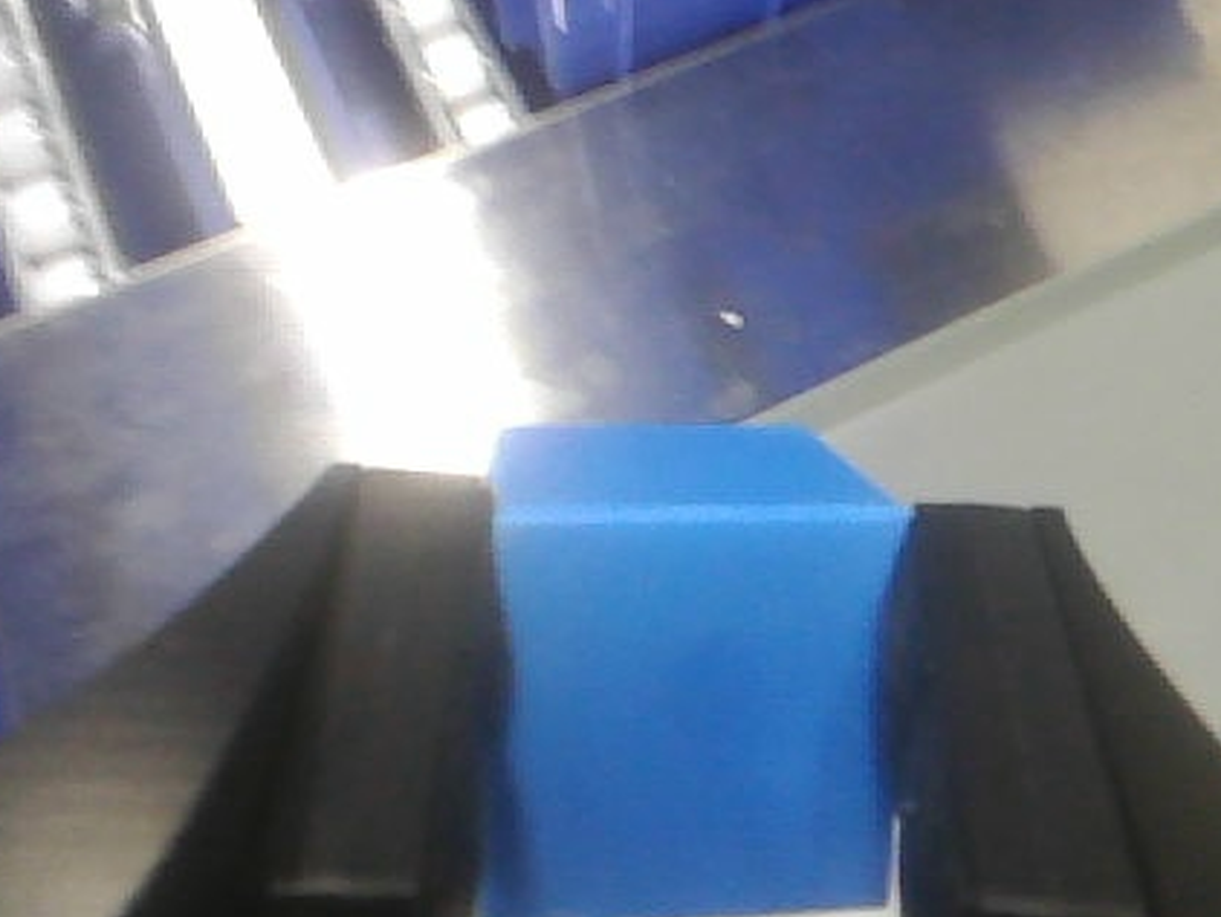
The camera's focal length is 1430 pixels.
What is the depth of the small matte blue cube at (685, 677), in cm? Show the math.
Physical size ≈ 2.9 cm
Edges: (515, 674), (873, 682)
Size in the image = √((873 - 515)² + (682 - 674)²) = 358 px
Distance = focal length · physical size / size in the image = 1430 · 2.9 / 358 = 11.6 cm
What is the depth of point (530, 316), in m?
0.492
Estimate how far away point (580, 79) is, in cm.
53.2
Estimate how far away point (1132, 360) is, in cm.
47.7
